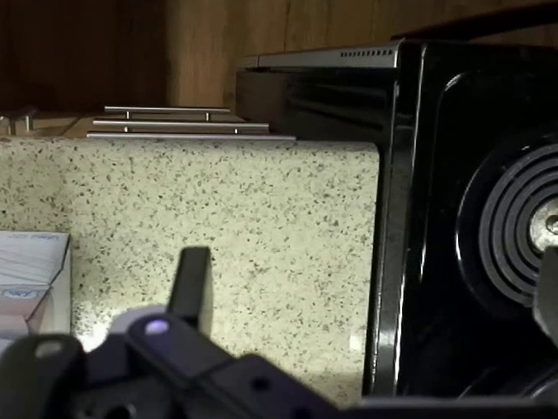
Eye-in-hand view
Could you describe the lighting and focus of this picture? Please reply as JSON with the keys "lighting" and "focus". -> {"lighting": "dim and uneven, with dark areas near the top", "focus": "countertop fairly clear, gripper in the foreground blurry"}
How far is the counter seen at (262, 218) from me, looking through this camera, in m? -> 0.531 m.
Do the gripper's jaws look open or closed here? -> They look open
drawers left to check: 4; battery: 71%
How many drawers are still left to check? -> 4 drawers
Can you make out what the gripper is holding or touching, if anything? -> Nothing clearly visible
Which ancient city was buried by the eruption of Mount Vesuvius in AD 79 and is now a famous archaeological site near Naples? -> It was Pompeii, though nearby Herculaneum was buried as well.
